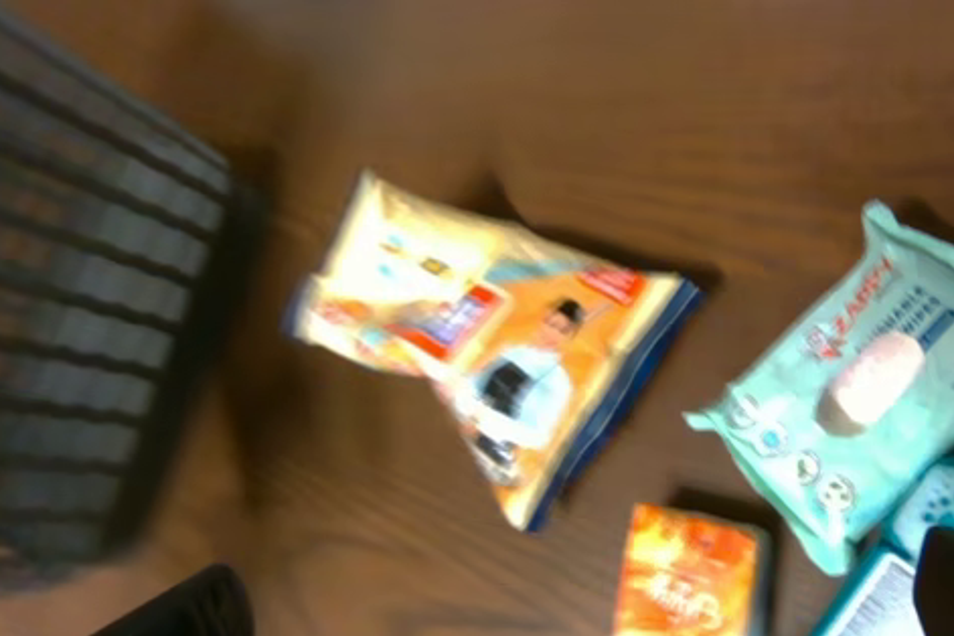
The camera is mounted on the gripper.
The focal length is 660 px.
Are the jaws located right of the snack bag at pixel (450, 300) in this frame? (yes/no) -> Yes
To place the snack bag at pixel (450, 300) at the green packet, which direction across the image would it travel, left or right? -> right
